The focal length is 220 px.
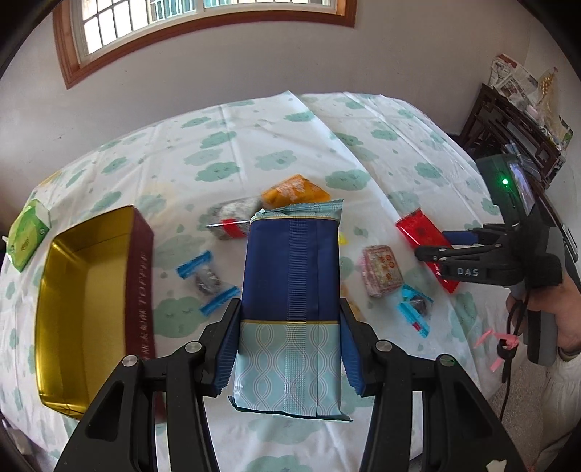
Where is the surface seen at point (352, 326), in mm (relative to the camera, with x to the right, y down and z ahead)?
(27, 34, 89)

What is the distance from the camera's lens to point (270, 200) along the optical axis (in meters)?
0.261

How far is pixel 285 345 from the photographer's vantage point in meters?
0.098

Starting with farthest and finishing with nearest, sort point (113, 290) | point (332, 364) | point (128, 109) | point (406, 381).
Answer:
point (128, 109), point (113, 290), point (332, 364), point (406, 381)

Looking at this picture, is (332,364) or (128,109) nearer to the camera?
(332,364)

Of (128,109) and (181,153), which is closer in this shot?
(181,153)

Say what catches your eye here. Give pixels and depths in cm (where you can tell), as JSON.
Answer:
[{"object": "gold box", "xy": [87, 291]}, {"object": "blue snack pack", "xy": [291, 291], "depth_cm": 11.0}]

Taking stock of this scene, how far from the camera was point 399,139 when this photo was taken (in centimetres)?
39.1

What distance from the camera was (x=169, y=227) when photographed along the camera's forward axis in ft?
0.844

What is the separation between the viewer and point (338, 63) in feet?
3.021

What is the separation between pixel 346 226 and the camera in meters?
0.263

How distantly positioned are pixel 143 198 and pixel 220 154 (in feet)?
0.471

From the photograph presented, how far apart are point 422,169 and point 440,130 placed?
0.939 ft

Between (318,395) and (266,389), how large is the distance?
0.079 ft

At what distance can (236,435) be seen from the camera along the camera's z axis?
0.142 meters

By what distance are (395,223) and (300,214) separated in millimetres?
178

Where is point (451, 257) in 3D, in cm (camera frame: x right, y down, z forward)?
(14.7, 1.0, 16.5)

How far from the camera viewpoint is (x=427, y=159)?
361 mm
